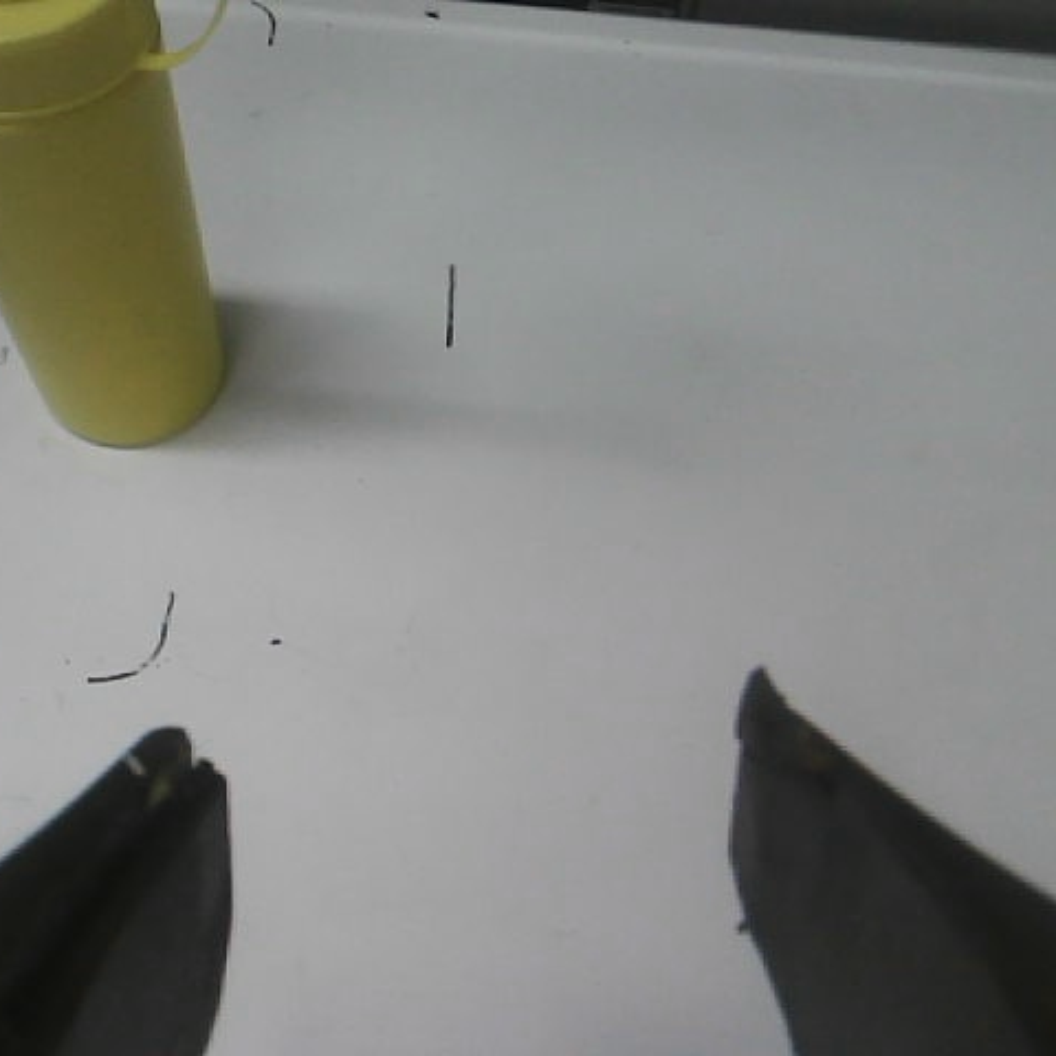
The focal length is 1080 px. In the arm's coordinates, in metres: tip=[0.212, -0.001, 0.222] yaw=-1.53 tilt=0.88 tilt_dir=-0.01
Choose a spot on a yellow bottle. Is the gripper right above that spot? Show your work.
Yellow bottle: at (36, 100)
Where the gripper would land: (437, 998)
Offset right in the picture ≈ -0.089 m
Offset up in the picture ≈ 0.164 m
Picture right, in the arm's axes = (cos(yaw), sin(yaw)) = (cos(-1.53), sin(-1.53)) = (0.041, -0.999)
Picture up, in the arm's axes = (-sin(yaw), cos(yaw)) = (0.999, 0.041)
Move = offset right × picture right + offset up × picture up = -0.089 × (0.041, -0.999) + 0.164 × (0.999, 0.041) = (0.160, 0.096) m
New position = tip + move = (0.212, -0.001) + (0.160, 0.096) = (0.372, 0.095) m
Distance to move = √(0.160² + 0.096²) = 0.187 m
Lined up (within 0.02 m)? 0.187 ≥ 0.02, so no
